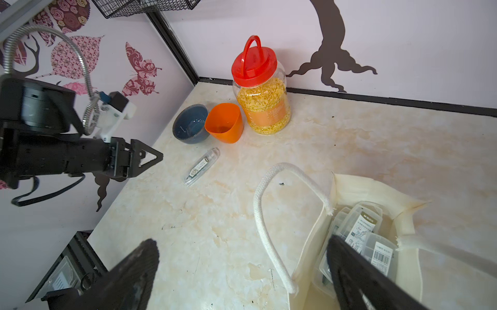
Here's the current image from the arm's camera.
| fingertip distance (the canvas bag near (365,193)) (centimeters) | 28 |
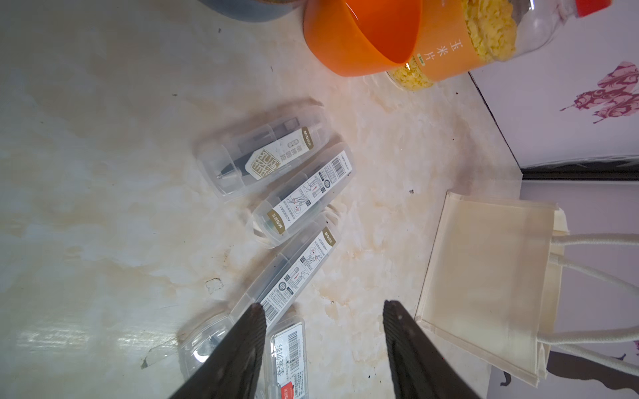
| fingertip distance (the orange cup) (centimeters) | 19 |
